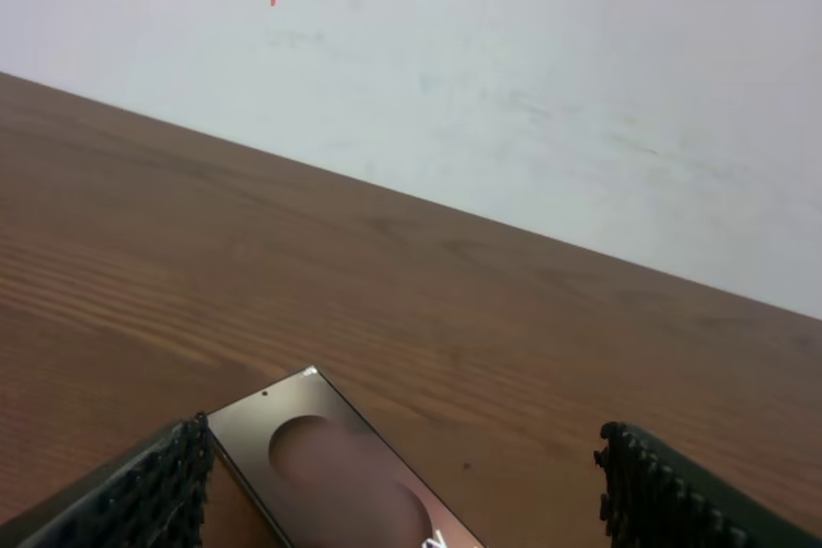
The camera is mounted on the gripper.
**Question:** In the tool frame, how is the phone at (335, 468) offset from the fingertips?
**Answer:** 4.4 cm left, then 13.6 cm down, then 12.0 cm forward

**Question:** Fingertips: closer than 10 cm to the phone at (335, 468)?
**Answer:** no

